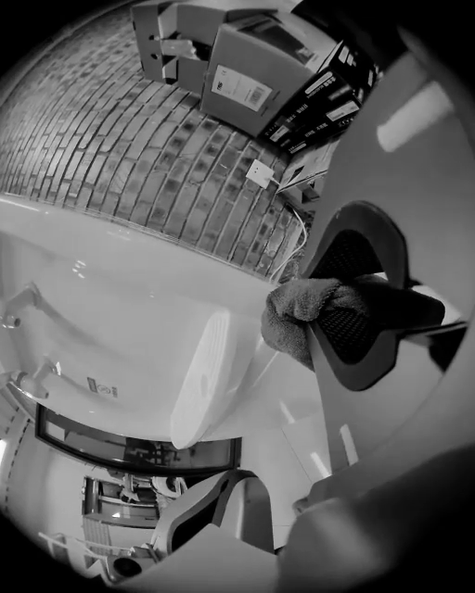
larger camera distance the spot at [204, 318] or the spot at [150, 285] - The spot at [204, 318].
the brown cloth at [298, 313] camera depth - 7 centimetres.
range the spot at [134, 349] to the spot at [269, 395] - 17 centimetres.
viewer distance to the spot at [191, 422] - 10 centimetres.
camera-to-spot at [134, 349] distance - 12 centimetres.
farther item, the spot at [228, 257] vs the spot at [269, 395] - The spot at [228, 257].
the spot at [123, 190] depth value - 32 centimetres.
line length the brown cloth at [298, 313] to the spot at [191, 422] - 14 centimetres.
